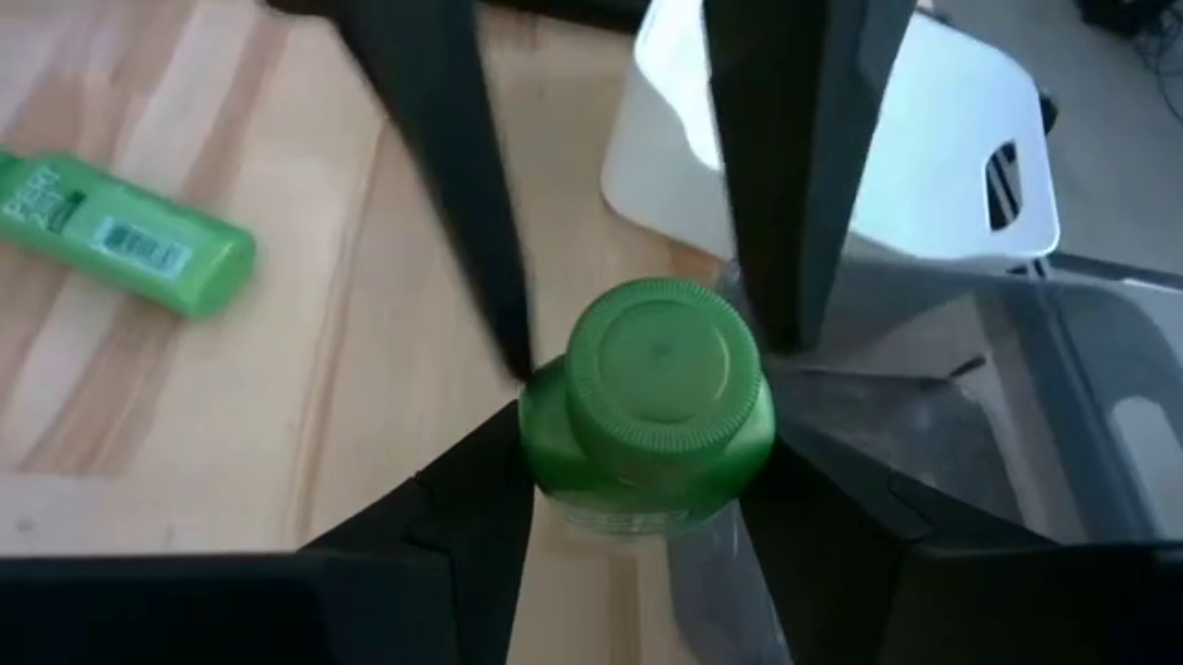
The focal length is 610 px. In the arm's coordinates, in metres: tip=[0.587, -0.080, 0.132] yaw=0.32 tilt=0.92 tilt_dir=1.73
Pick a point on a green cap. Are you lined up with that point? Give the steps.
Green cap: pixel (644, 398)
Where the gripper would land if it went straight down: (647, 431)
Offset right in the picture ~ -0.011 m
Offset up in the picture ~ -0.009 m (as if seen from straight overhead; perspective puts the point's pixel above the landing spot)
Picture right, in the arm's axes = (cos(yaw), sin(yaw)) = (cos(0.32), sin(0.32)) = (0.949, 0.315)
Picture up, in the arm's axes = (-sin(yaw), cos(yaw)) = (-0.315, 0.949)
Move = offset right * picture right + offset up * picture up = -0.011 * (0.949, 0.315) + (-0.009) * (-0.315, 0.949) = (-0.008, -0.012) m
New position = tip + move = (0.587, -0.080) + (-0.008, -0.012) = (0.579, -0.092) m
Length of the move = sqrt((-0.008)**2 + (-0.012)**2) = 0.014 m
Lined up (within 0.02 m)? 0.014 < 0.02, so yes
